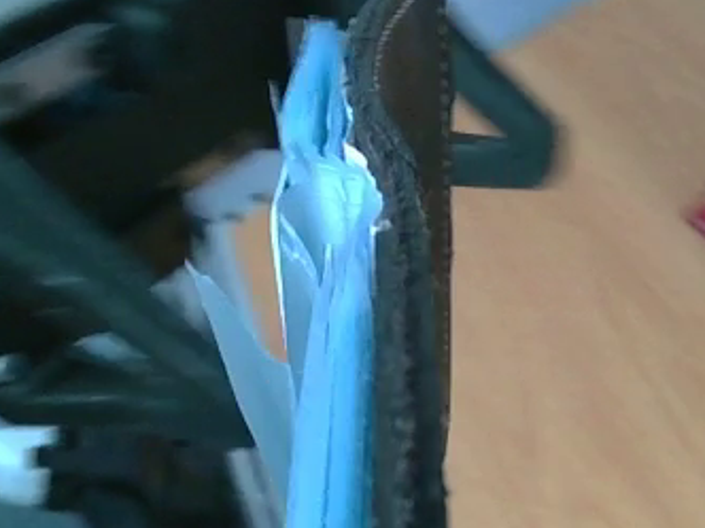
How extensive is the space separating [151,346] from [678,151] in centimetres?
48.8

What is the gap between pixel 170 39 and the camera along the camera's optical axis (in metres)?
0.19

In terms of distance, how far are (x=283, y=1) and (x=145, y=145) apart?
48 millimetres

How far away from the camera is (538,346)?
519 mm

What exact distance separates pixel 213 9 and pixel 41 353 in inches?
3.36

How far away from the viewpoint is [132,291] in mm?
138

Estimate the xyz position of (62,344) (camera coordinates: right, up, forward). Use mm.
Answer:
(-60, -17, 172)

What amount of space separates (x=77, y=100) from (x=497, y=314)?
0.40 meters

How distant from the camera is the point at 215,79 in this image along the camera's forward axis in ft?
0.67

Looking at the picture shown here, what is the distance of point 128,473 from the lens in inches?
17.58

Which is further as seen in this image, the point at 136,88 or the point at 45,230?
the point at 136,88

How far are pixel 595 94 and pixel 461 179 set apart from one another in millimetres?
442

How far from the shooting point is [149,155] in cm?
20.1

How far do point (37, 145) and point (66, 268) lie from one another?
5.4 cm

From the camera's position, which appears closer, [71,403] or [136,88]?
[71,403]

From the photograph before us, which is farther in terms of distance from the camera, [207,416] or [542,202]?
[542,202]

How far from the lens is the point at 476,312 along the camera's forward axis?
1.819 feet

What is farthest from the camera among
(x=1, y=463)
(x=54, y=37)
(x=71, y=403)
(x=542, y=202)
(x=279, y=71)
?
(x=542, y=202)

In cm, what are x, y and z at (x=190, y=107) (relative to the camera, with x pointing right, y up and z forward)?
(-3.8, 3.7, 20.2)

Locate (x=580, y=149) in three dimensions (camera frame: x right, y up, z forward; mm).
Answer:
(158, 78, 590)

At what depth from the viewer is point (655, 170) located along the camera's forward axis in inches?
21.80

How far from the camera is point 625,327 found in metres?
0.50

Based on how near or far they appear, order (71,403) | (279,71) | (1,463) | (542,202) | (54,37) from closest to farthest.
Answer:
(71,403) → (54,37) → (279,71) → (1,463) → (542,202)
